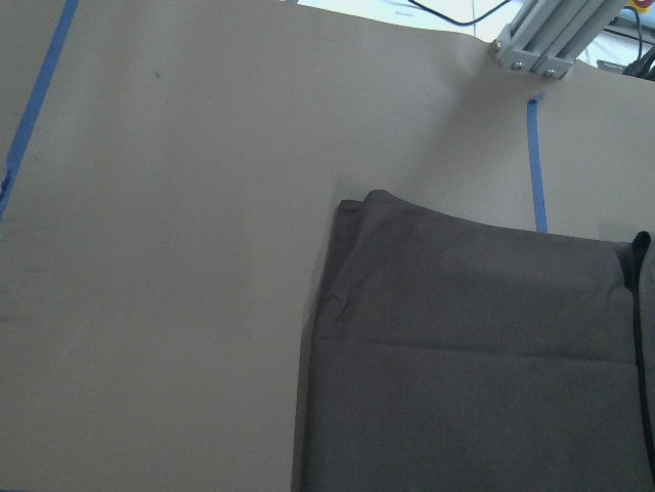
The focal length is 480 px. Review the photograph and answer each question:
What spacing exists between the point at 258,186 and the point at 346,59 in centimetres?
14.6

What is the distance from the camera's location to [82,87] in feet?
1.166

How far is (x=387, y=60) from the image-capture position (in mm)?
419

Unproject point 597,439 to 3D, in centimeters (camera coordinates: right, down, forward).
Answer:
(18.8, 13.3, 33.2)

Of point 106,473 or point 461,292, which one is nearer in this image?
point 106,473

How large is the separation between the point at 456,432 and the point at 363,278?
0.392 feet

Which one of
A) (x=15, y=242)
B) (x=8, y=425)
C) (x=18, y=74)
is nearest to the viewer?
(x=8, y=425)

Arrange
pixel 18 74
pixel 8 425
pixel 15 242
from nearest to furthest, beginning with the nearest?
1. pixel 8 425
2. pixel 15 242
3. pixel 18 74

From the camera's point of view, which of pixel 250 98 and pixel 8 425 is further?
pixel 250 98

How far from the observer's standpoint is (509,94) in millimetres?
431

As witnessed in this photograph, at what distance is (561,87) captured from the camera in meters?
0.446

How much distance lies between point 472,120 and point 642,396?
0.253 metres

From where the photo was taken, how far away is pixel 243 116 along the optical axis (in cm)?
37.3

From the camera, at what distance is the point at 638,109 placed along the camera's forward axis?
45.7cm

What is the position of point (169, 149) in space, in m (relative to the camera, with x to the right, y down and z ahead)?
(-0.117, -0.073, 0.351)

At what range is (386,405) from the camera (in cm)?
31.2

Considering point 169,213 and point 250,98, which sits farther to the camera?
point 250,98

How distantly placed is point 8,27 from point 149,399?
11.95 inches

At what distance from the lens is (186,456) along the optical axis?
0.282m

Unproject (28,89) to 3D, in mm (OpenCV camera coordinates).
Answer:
(-220, -116, 347)

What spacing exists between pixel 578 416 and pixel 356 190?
0.747 ft

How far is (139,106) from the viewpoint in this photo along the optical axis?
359 millimetres

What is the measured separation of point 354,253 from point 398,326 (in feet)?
0.199
